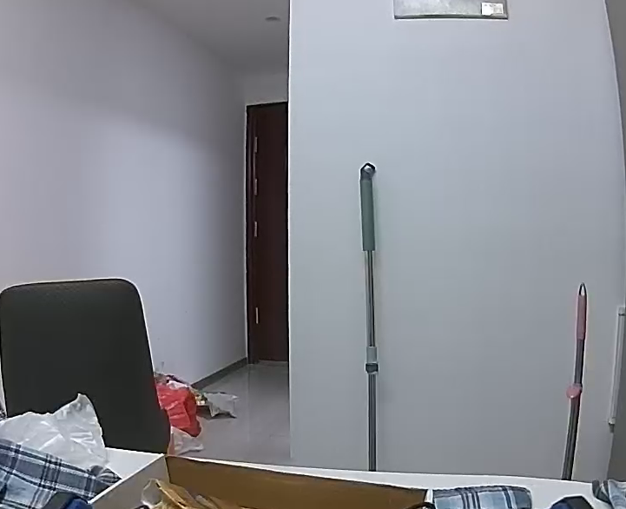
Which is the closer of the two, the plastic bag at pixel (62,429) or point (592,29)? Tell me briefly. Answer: The plastic bag at pixel (62,429) is nearer the lens.
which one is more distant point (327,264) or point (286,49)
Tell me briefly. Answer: Farther: point (286,49)
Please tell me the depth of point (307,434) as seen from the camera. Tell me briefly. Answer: Roughly 5.0 feet from the viewpoint.
